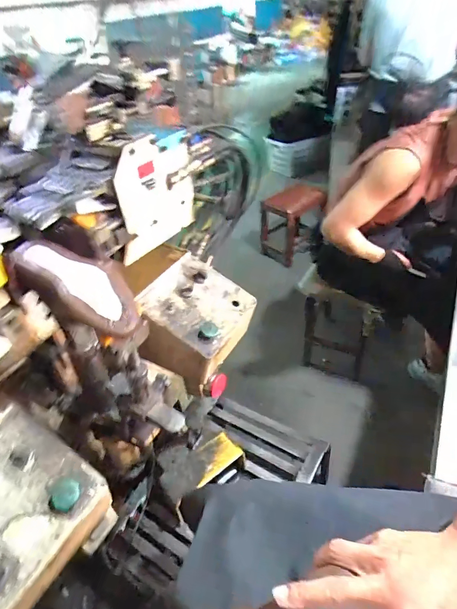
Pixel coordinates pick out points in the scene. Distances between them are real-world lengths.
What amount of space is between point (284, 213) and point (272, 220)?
0.32 m

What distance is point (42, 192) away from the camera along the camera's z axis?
630mm

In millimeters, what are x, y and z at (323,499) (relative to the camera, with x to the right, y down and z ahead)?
(138, 285, 539)

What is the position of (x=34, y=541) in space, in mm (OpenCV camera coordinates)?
(-295, 360, 563)

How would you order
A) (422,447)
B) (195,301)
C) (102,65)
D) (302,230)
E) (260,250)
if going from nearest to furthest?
(102,65), (195,301), (422,447), (260,250), (302,230)

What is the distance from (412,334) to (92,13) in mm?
1517

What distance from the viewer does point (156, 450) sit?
110.5 centimetres

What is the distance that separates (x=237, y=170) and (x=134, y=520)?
1039 mm

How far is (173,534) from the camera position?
1.04 m

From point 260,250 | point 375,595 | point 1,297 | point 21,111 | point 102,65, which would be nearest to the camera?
point 375,595

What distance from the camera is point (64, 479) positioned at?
610 millimetres

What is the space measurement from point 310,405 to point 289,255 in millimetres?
1090

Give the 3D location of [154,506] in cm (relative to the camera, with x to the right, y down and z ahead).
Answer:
(-21.5, 59.1, 107.9)

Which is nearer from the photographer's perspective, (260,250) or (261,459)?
(261,459)

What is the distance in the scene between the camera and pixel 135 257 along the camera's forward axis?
71.9 cm

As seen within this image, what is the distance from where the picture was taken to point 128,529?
104.0cm

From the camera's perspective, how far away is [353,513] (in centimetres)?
51.4

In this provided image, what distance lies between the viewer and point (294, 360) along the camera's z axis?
2025 millimetres

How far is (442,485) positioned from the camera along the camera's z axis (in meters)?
0.61

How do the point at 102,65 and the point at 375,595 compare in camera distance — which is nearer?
the point at 375,595

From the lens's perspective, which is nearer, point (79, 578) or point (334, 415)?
point (79, 578)

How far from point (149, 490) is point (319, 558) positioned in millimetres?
862

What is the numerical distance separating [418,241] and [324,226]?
1.382 feet
